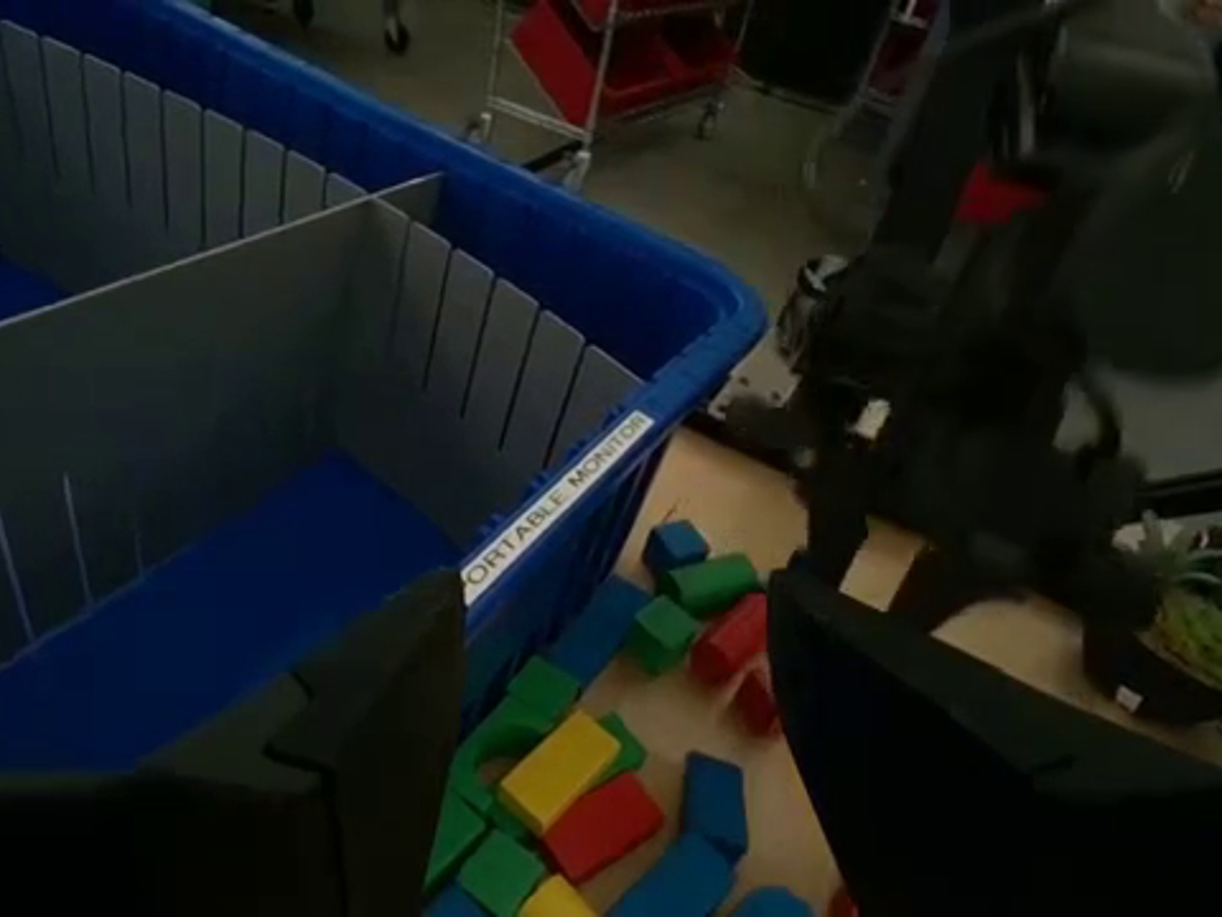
Is the red block near 612,818's width bigger than 2.1 cm?
(a) Yes
(b) No
a
What's the yellow block near 551,778's width?
(a) 4.3 cm
(b) 3.0 cm
b
